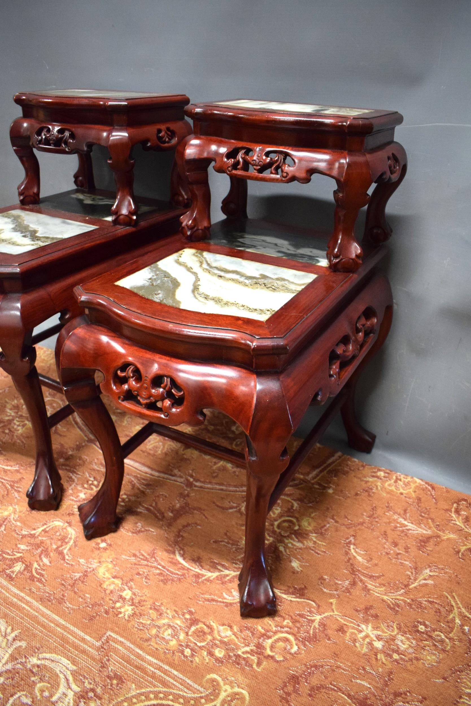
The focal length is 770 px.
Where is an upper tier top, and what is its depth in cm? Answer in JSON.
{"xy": [295, 115], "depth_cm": 118.8}
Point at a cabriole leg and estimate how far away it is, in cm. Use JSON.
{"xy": [260, 493], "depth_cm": 116.0}
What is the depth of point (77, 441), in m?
1.678
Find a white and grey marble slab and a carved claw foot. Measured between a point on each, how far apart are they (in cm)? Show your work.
White and grey marble slab: pixel (217, 284), depth: about 120.7 cm
Carved claw foot: pixel (256, 593), depth: about 125.6 cm
Difference in the image plane: about 50.3 cm
Depth difference = 125.6 - 120.7 = 4.9 cm
Distance = sqrt(difference in the image plane^2 + depth difference^2) = sqrt(50.3^2 + 4.9^2) = 50.5 cm
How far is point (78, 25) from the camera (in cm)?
169.9
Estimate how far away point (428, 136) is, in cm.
137.0
